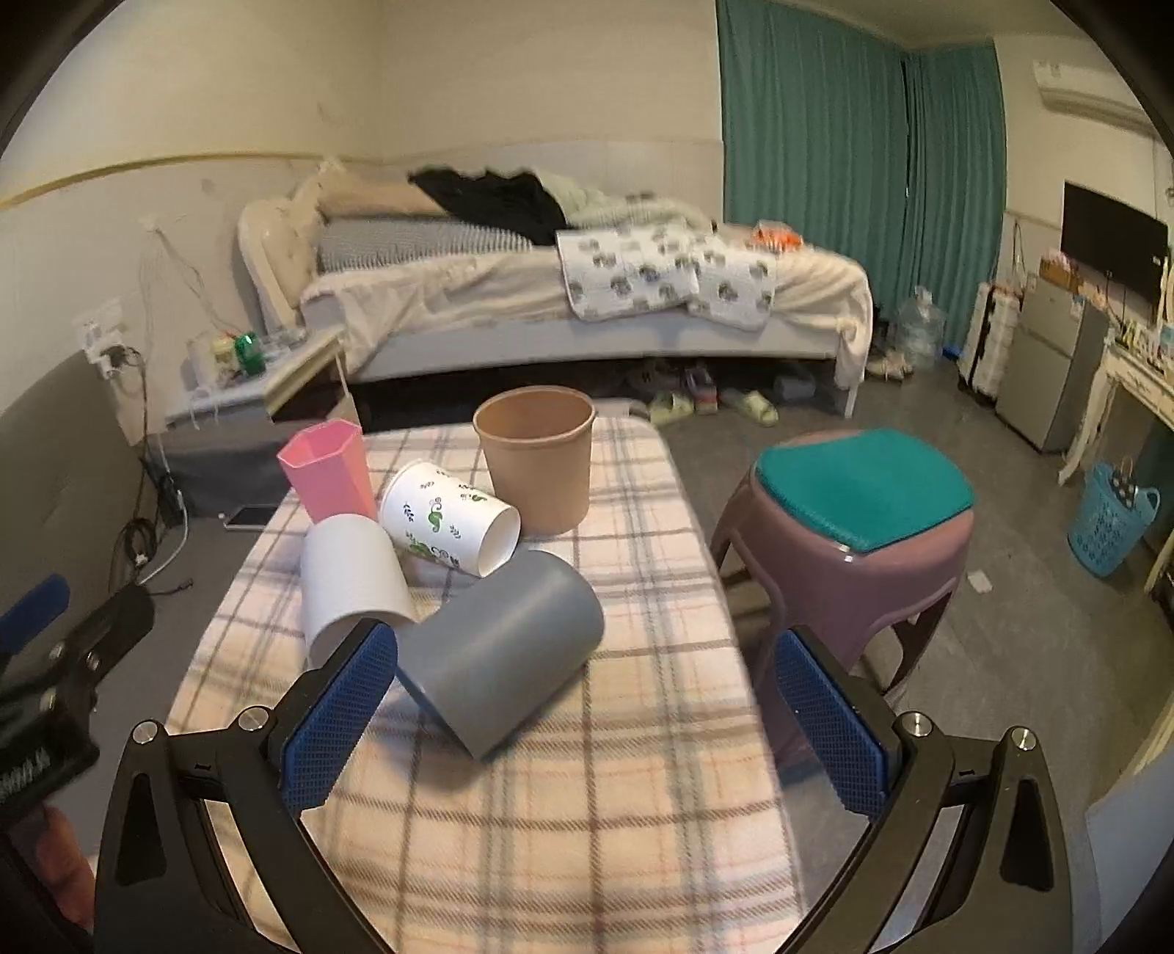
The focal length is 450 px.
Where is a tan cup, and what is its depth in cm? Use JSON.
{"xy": [536, 475], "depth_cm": 30.7}
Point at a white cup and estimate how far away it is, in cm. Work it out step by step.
Position in the image: (446, 521)
Opposite edges: (429, 558), (468, 484)
Span in pixels = sqrt((468 - 429)^2 + (558 - 484)^2) = 84 px
Physical span: about 5.7 cm
Distance from the camera = focal length * physical span / span in pixels = 450 * 5.7 / 84 = 30.5 cm
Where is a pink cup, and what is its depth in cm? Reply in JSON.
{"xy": [344, 478], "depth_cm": 29.0}
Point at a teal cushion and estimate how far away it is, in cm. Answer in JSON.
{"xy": [866, 492], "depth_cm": 43.6}
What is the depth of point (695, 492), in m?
1.21
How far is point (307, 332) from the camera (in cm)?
107.9
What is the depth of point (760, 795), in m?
0.17
